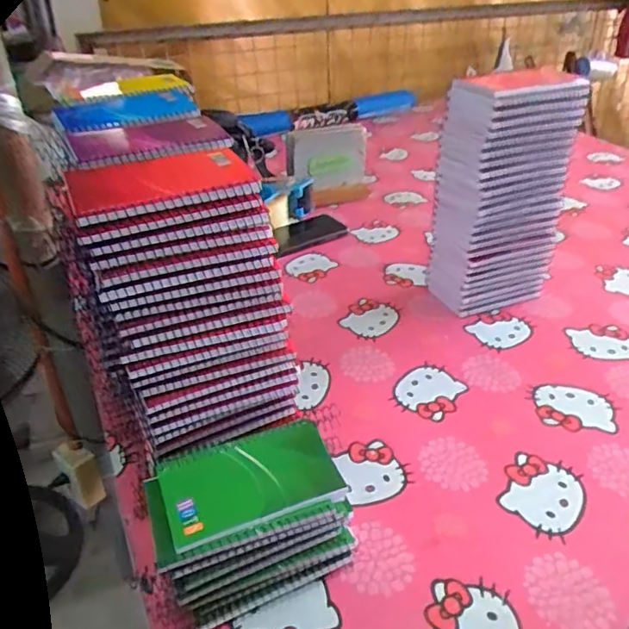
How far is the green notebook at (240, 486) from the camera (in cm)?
44.9
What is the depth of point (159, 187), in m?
0.438
